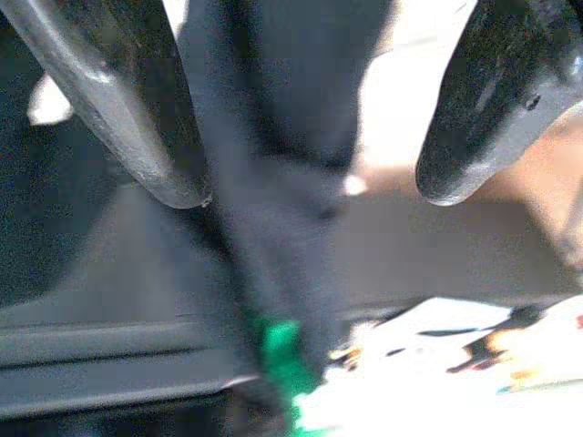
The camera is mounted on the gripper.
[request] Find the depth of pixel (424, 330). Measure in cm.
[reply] 88.0cm
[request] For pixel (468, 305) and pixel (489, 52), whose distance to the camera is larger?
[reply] Pixel (468, 305)
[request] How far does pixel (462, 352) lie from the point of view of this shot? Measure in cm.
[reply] 105.1cm
